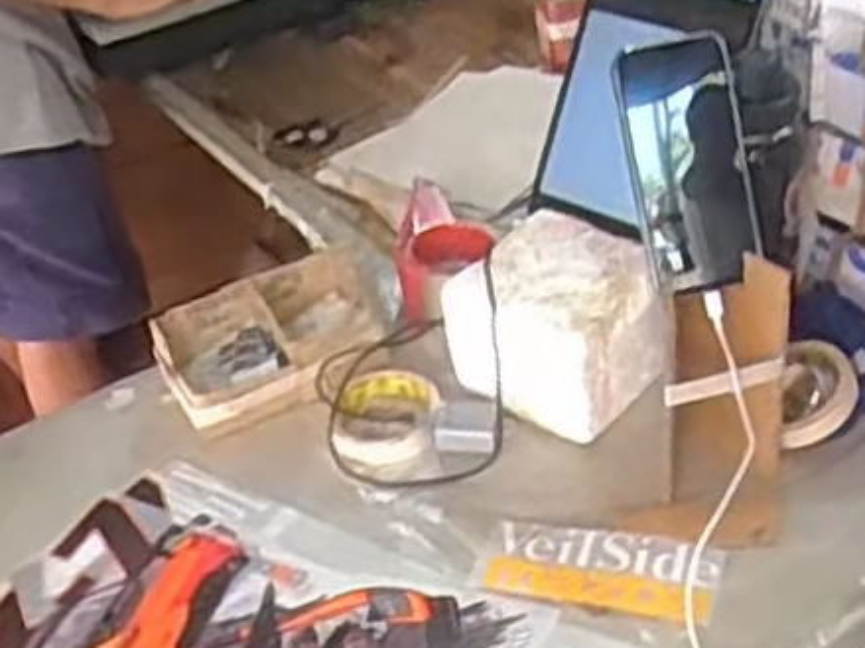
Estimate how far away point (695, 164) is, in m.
0.836
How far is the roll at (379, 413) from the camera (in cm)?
104.1
